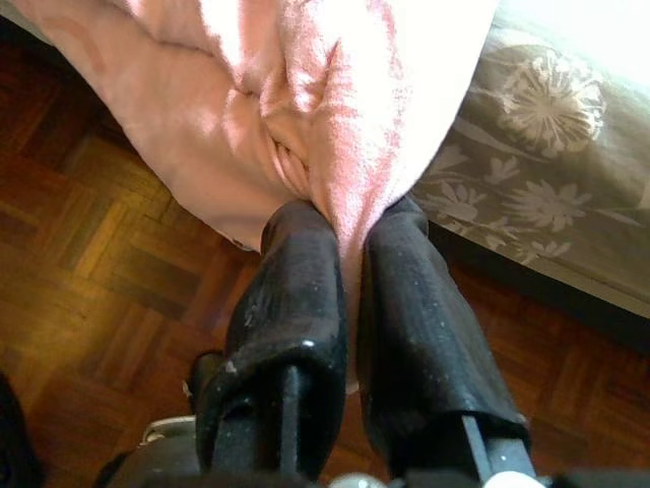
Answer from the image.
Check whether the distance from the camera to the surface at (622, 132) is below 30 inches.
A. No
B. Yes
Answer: B.
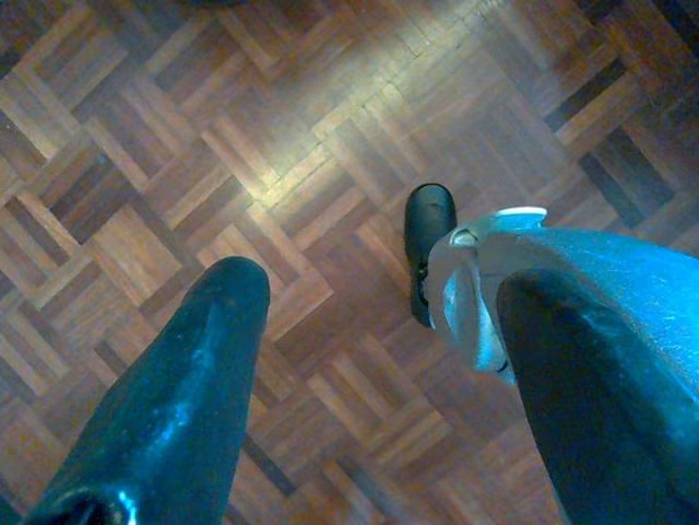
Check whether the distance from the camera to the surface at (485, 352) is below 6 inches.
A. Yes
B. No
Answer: B.
